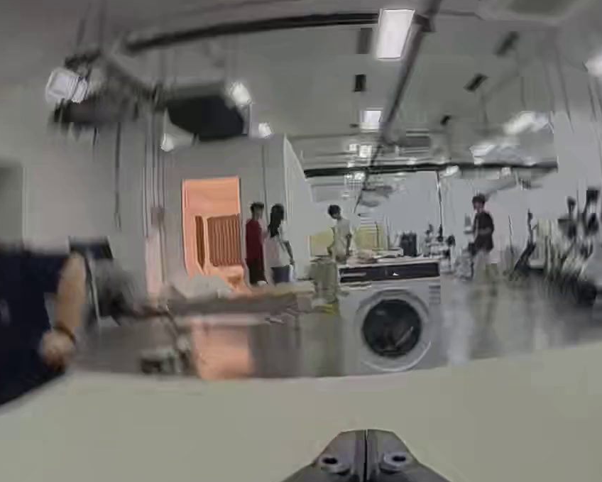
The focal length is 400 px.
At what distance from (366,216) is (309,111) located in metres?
2.707

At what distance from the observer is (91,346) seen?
428.6 centimetres

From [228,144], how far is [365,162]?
119.28 inches

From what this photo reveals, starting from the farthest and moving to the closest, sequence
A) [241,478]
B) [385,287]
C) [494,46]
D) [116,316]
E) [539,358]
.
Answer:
[494,46]
[116,316]
[385,287]
[539,358]
[241,478]

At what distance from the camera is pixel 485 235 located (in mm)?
8021

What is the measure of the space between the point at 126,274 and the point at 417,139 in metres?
6.569

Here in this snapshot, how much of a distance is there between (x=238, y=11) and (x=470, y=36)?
463.6 cm

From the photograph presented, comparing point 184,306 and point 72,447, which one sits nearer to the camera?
point 72,447

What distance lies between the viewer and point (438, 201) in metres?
8.316

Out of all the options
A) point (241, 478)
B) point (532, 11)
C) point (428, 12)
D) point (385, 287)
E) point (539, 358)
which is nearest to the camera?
point (241, 478)

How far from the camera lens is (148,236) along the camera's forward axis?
678.3 centimetres

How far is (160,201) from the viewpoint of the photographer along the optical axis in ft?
23.556

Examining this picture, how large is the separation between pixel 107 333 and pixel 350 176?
225.07 inches

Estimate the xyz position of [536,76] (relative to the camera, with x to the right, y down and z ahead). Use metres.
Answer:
(4.710, -3.495, 6.884)

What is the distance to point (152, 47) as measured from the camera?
15.477ft

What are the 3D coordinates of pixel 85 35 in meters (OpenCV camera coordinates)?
(-3.924, -3.620, 5.997)

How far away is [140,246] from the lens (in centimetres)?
663.2

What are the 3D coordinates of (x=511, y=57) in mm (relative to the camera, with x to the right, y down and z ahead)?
(4614, -4257, 7679)

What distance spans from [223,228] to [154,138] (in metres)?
2.095

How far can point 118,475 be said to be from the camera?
599 millimetres

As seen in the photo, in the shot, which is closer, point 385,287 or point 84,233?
point 385,287

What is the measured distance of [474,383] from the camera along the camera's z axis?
3.162 ft

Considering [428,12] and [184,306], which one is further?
[428,12]
